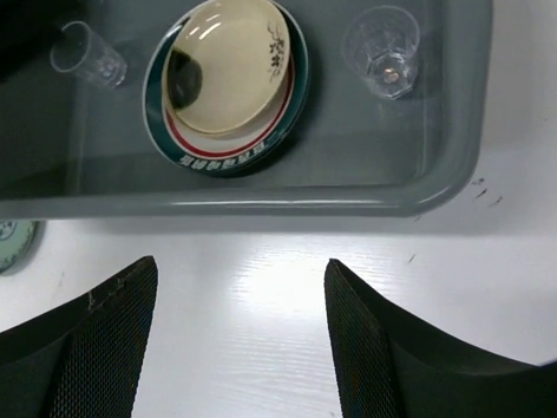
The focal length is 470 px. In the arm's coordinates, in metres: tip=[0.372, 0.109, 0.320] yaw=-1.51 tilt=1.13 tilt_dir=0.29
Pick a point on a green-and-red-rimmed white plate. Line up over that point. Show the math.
Green-and-red-rimmed white plate: pixel (223, 158)
Where the gripper would land: (399, 292)
Gap right in the image ≈ -0.165 m
Gap up in the image ≈ 0.138 m
Image right, in the arm's axes = (cos(yaw), sin(yaw)) = (cos(-1.51), sin(-1.51)) = (0.061, -0.998)
Image up, in the arm's axes = (-sin(yaw), cos(yaw)) = (0.998, 0.061)
Move = gap right × image right + gap up × image up = -0.165 × (0.061, -0.998) + 0.138 × (0.998, 0.061) = (0.128, 0.173) m
New position = tip + move = (0.372, 0.109) + (0.128, 0.173) = (0.500, 0.282) m
Distance to move = √(0.128² + 0.173²) = 0.215 m
Lined up already (within 0.02 m)? 0.215 ≥ 0.02, so no
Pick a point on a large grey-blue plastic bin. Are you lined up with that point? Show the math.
Large grey-blue plastic bin: pixel (247, 204)
Where the gripper would land: (399, 292)
Gap right in the image ≈ -0.079 m
Gap up in the image ≈ 0.059 m
Image right, in the arm's axes = (cos(yaw), sin(yaw)) = (cos(-1.51), sin(-1.51)) = (0.061, -0.998)
Image up, in the arm's axes = (-sin(yaw), cos(yaw)) = (0.998, 0.061)
Move = gap right × image right + gap up × image up = -0.079 × (0.061, -0.998) + 0.059 × (0.998, 0.061) = (0.054, 0.082) m
New position = tip + move = (0.372, 0.109) + (0.054, 0.082) = (0.426, 0.191) m
Distance to move = √(0.054² + 0.082²) = 0.098 m
Lined up (within 0.02 m)? 0.098 ≥ 0.02, so no
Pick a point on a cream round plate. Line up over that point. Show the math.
Cream round plate: pixel (230, 65)
Where the gripper would land: (399, 292)
Gap right in the image ≈ -0.160 m
Gap up in the image ≈ 0.244 m
Image right, in the arm's axes = (cos(yaw), sin(yaw)) = (cos(-1.51), sin(-1.51)) = (0.061, -0.998)
Image up, in the arm's axes = (-sin(yaw), cos(yaw)) = (0.998, 0.061)
Move = gap right × image right + gap up × image up = -0.160 × (0.061, -0.998) + 0.244 × (0.998, 0.061) = (0.234, 0.175) m
New position = tip + move = (0.372, 0.109) + (0.234, 0.175) = (0.606, 0.284) m
Distance to move = √(0.234² + 0.175²) = 0.292 m
Lined up already (within 0.02 m)? 0.292 ≥ 0.02, so no
